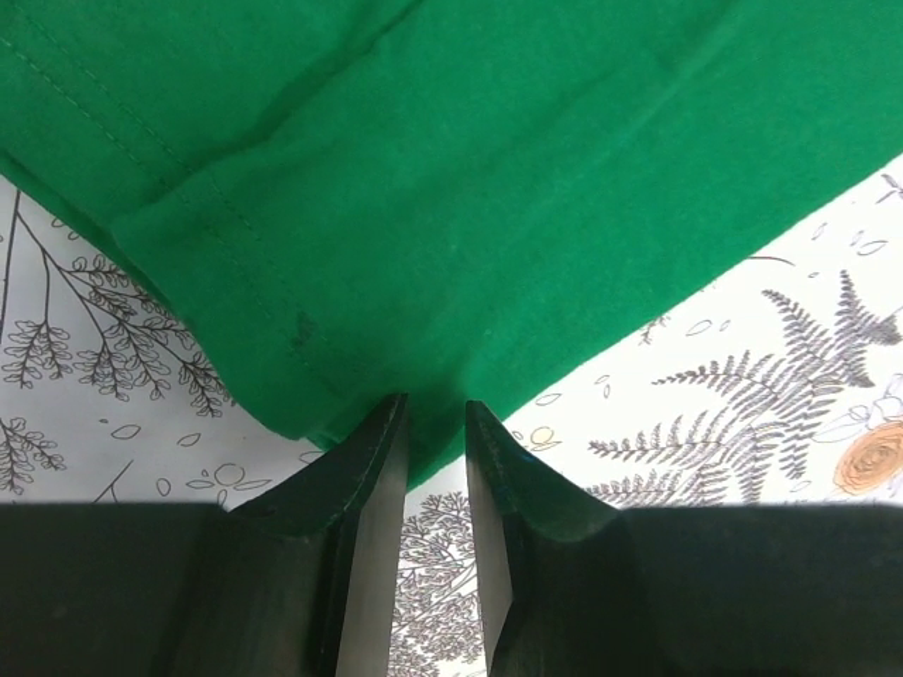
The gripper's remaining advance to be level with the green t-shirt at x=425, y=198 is 2.4 cm.
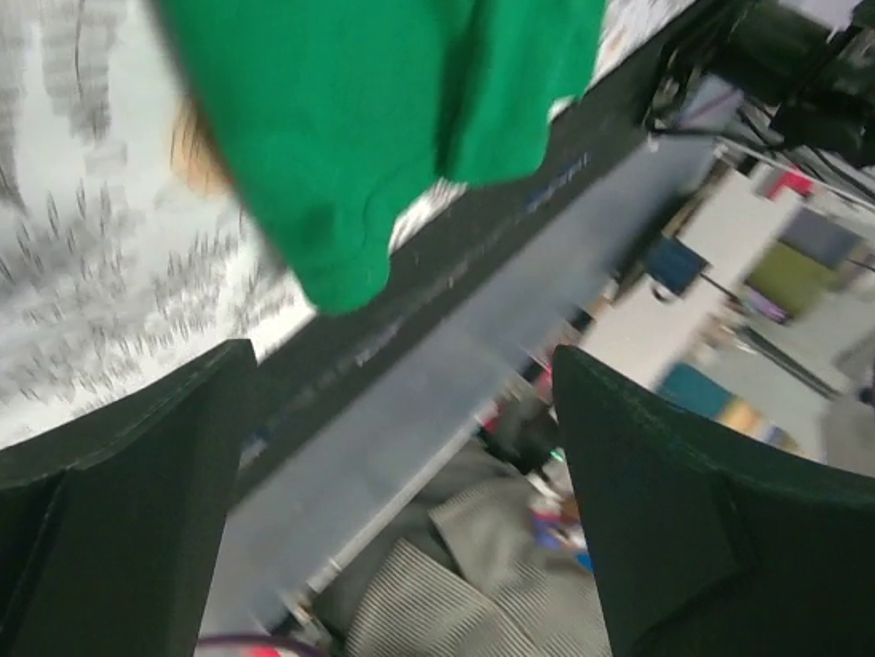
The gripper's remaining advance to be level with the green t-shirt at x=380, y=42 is 8.4 cm.
